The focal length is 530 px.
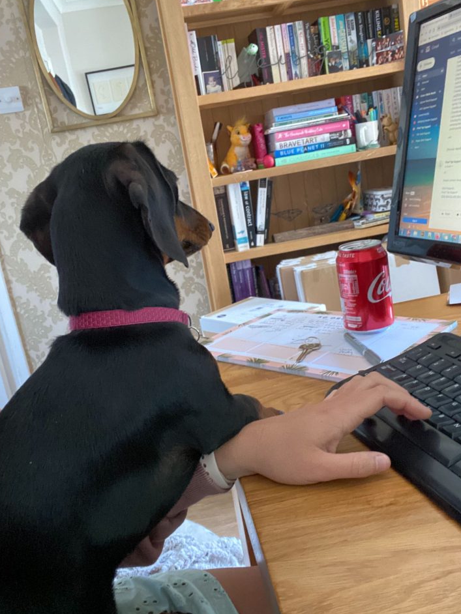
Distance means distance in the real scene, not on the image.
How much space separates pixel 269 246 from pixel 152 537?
1.41 meters

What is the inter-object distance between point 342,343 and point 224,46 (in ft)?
4.84

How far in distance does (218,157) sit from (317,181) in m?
0.44

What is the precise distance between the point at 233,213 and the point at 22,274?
0.97 m

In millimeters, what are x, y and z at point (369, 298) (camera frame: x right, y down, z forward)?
(204, -13, 779)

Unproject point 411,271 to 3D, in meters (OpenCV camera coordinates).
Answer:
(0.60, -0.12, 1.76)

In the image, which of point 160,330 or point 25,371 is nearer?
point 160,330

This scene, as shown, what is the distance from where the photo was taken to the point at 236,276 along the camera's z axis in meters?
2.03

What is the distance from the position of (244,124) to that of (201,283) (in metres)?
0.72

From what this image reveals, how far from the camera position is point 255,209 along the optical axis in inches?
79.7

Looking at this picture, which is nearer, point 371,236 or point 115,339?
point 115,339

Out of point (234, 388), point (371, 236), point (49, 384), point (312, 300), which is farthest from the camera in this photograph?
point (371, 236)

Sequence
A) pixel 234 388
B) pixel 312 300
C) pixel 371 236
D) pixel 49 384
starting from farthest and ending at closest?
pixel 371 236, pixel 312 300, pixel 234 388, pixel 49 384

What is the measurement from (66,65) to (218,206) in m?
0.85

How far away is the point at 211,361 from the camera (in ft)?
2.16

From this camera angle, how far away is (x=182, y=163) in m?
2.27

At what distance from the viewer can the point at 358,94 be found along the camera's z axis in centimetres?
205

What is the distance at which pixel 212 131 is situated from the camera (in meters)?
2.15

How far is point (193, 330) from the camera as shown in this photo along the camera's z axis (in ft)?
3.35

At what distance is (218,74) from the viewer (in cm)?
188

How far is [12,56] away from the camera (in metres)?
2.09

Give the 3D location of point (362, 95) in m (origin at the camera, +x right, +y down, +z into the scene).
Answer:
(0.50, -0.81, 2.02)
